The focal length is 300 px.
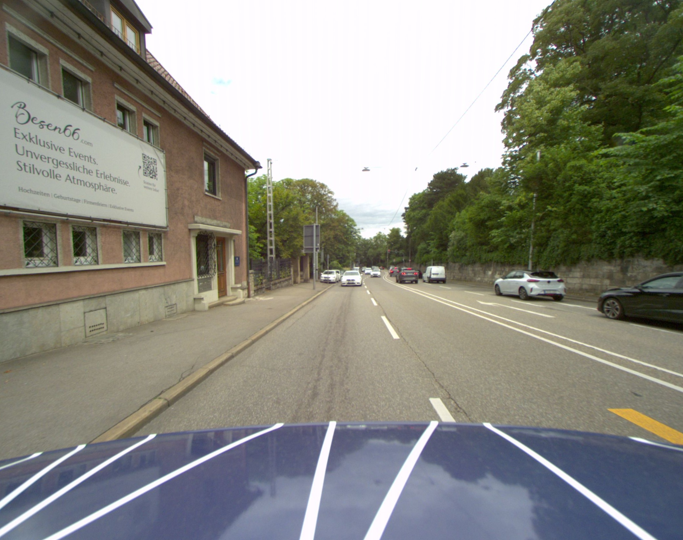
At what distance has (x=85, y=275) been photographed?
19.0 feet

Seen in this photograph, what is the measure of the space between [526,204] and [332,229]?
23.5 metres

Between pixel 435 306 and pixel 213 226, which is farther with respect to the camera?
pixel 435 306

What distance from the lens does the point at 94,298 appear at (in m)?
6.04

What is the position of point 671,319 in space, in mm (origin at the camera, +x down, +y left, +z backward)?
(1158, -7652, -7196)

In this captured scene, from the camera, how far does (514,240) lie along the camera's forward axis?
865 inches

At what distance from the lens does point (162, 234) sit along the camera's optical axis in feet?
26.7

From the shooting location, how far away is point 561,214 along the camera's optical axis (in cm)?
1726

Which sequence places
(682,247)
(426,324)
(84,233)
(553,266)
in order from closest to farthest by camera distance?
1. (84,233)
2. (426,324)
3. (682,247)
4. (553,266)

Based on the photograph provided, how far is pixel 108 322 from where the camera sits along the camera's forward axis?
6.29 metres

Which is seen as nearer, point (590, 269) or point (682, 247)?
point (682, 247)

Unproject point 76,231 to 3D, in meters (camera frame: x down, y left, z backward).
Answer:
(-0.74, 5.14, -5.69)

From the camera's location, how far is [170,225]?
28.2 feet

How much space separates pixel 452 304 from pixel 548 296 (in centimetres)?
400

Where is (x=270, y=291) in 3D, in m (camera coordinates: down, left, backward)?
(1.39, 4.60, -19.13)

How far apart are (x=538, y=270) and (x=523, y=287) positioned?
274 inches

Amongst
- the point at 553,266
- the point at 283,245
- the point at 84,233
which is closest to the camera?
the point at 84,233

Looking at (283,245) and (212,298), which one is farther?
(283,245)

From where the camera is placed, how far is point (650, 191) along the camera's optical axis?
11.0m

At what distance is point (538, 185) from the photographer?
710 inches

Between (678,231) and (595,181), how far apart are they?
226 inches

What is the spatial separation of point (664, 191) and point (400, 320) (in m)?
11.1

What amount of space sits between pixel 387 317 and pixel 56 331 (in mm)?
8102
